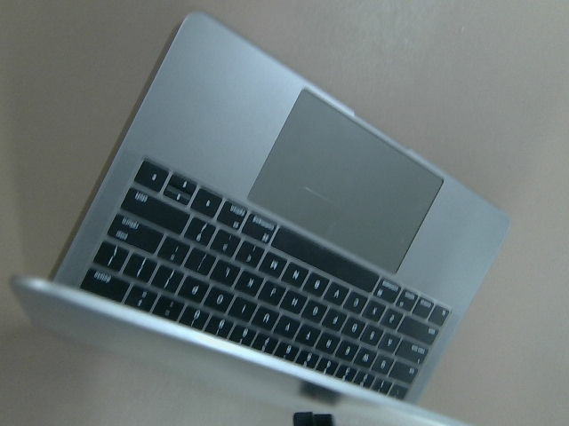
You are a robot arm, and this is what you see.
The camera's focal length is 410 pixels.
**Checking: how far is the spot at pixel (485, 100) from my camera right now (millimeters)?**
Approximately 333 millimeters.

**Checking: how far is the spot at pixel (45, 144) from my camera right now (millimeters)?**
Approximately 246 millimeters.

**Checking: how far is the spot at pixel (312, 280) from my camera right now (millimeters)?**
Approximately 306 millimeters.

